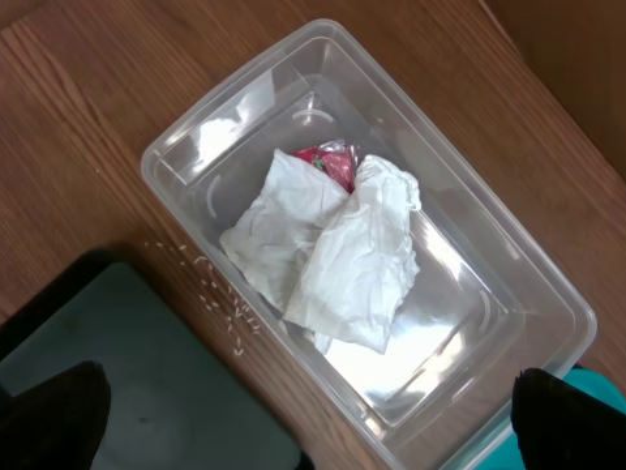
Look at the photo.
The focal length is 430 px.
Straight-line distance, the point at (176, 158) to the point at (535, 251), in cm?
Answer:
roughly 27.6cm
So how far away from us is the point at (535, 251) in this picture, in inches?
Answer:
roughly 12.3in
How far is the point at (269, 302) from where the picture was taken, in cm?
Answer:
roughly 33.9cm
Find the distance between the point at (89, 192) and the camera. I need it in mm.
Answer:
roughly 390mm
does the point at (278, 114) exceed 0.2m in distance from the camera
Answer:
yes
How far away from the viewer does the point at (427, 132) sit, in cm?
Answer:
roughly 32.0cm
